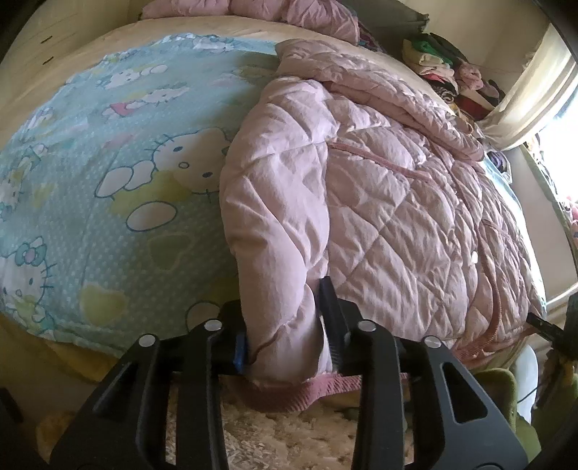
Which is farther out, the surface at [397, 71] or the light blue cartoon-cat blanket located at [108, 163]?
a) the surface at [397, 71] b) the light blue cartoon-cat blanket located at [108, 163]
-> a
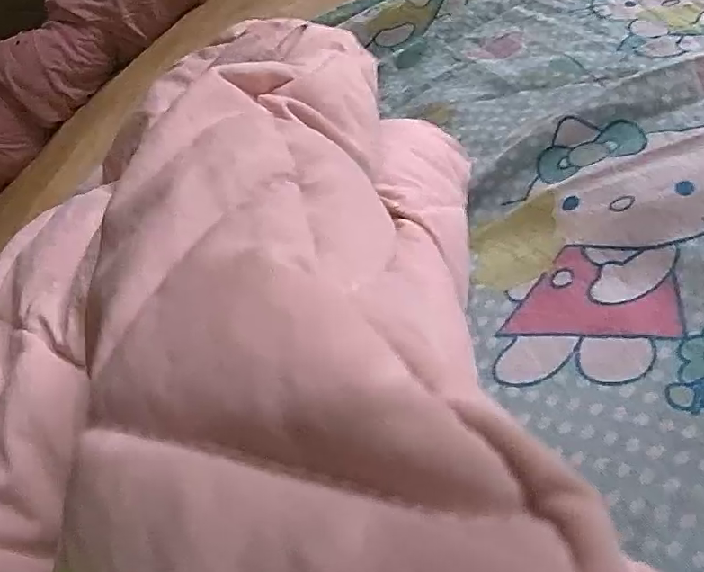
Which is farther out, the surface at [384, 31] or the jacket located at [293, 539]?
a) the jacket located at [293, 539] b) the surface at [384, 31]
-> b
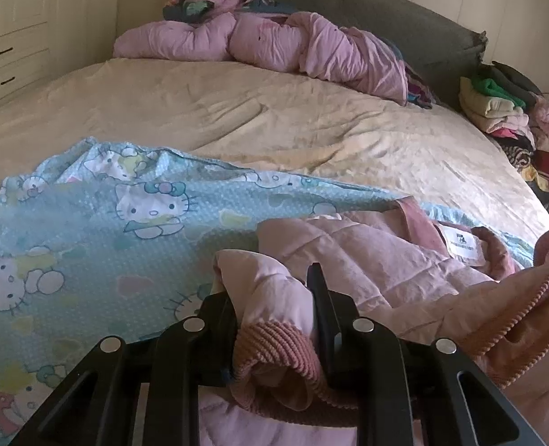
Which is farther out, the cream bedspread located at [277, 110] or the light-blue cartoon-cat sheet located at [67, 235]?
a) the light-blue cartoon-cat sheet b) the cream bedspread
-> b
